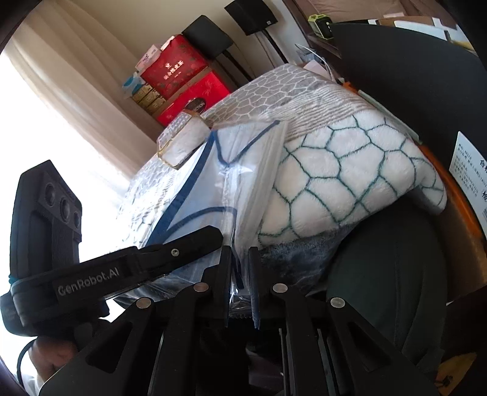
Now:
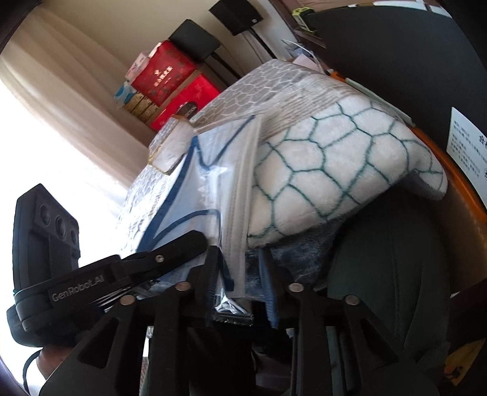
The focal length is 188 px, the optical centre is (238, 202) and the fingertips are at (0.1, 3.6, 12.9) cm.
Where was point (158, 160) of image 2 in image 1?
[168, 154]
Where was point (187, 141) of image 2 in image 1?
[199, 137]
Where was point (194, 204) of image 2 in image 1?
[210, 199]
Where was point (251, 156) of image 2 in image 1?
[275, 158]
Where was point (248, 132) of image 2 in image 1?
[273, 135]
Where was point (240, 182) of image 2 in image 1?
[261, 182]
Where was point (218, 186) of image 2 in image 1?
[237, 184]
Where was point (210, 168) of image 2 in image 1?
[230, 166]
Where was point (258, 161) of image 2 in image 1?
[275, 164]
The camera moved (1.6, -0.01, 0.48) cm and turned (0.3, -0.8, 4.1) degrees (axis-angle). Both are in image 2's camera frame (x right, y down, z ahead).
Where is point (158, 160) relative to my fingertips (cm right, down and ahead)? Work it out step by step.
Same point in image 1: (168, 154)
Lens distortion: too large to triangulate
Estimated depth ≈ 28.3 cm
Right of the camera ≈ -13.2 cm
Down from the camera ≈ -6.9 cm
Offset = (right, down, depth) - fingertips = (-13.2, -6.9, 28.3) - (0.1, 3.6, 12.9) = (-13.3, -10.5, 15.4) cm
Between the fingers? no
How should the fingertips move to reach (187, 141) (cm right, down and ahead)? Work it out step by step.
Same point in image 1: (199, 137)
Lens distortion: too large to triangulate
Estimated depth ≈ 29.0 cm
Right of the camera ≈ -8.4 cm
Down from the camera ≈ -10.1 cm
Offset = (right, down, depth) - fingertips = (-8.4, -10.1, 29.0) - (0.1, 3.6, 12.9) = (-8.5, -13.7, 16.1) cm
Between the fingers? no
